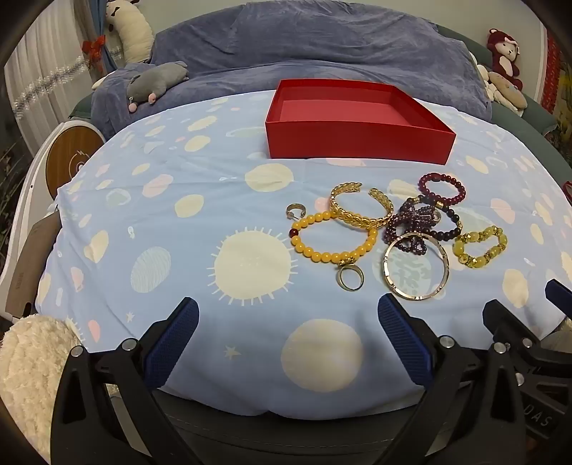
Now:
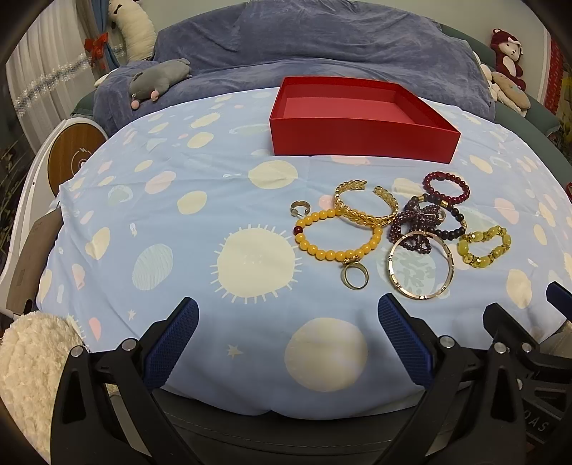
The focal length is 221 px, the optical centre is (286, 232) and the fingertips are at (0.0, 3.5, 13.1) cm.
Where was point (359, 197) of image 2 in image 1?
[354, 199]
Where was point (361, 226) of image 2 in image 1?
[356, 228]
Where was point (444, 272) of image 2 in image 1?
[440, 273]
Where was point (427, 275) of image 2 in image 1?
[422, 276]
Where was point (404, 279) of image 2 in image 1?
[399, 280]
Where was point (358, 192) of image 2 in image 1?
[353, 194]
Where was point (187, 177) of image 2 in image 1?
[184, 180]
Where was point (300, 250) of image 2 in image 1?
[295, 252]
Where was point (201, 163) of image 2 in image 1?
[198, 166]
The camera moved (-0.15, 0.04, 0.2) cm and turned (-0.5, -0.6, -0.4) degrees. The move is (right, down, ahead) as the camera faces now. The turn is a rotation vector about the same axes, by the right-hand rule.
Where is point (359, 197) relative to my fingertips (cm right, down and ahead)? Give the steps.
Same point in image 1: (354, 199)
Lens distortion: small
Corrected for the turn = (354, 199) rotated by (0.5, 0.6, 0.4) degrees = (357, 197)
Shift in x = 357 - 359 = -2 px, too small to triangulate
Estimated depth ~ 19.8 cm
Right of the camera ~ 6.9 cm
Down from the camera ~ -3.3 cm
From the fingertips = (right, down, depth) - fingertips = (6.9, -3.3, 19.8) - (0.0, 3.5, 13.1) = (6.9, -6.8, 6.7) cm
Would closing now pinch that exact spot? no
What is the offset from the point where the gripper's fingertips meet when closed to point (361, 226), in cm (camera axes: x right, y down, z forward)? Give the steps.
Same point in image 1: (356, 228)
Lens distortion: small
Corrected for the turn = (356, 228) rotated by (0.5, 0.6, 0.4) degrees = (359, 227)
Shift in x = 359 - 361 = -2 px, too small to triangulate
Estimated depth ~ 17.7 cm
Right of the camera ~ 6.3 cm
Down from the camera ~ -0.5 cm
From the fingertips = (right, down, depth) - fingertips = (6.3, -0.5, 17.7) - (0.0, 3.5, 13.1) = (6.3, -4.0, 4.6) cm
Would closing now pinch that exact spot? no
